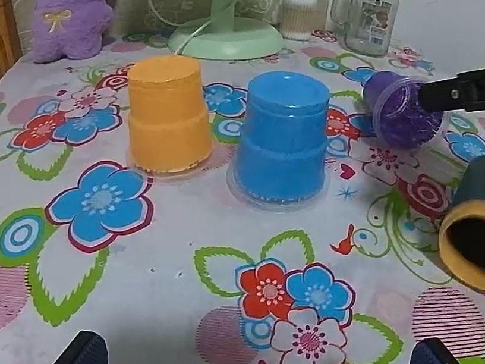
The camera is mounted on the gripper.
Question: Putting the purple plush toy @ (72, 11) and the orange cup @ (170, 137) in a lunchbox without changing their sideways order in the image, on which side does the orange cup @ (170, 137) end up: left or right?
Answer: right

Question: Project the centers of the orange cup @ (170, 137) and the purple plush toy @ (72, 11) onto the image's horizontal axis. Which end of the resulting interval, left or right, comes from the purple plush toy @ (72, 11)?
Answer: left

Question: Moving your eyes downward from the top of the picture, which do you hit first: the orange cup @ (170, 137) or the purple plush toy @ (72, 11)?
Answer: the purple plush toy

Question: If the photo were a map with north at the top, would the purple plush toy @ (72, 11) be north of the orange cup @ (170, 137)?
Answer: yes

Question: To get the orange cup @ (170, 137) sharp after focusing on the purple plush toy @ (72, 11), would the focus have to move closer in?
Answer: yes

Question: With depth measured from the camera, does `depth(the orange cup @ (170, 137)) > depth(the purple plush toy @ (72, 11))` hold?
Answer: no

